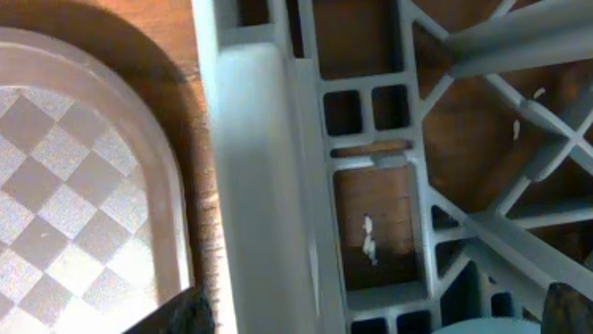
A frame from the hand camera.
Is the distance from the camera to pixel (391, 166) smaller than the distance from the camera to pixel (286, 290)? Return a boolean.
false

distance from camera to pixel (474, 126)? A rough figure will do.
Close to 159 mm.

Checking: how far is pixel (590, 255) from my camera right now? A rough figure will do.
About 156 mm.

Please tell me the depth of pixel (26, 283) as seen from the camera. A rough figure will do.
Depth: 167 mm.

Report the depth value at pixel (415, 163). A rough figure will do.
About 146 mm.

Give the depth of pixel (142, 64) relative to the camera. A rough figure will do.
161 mm, roughly.

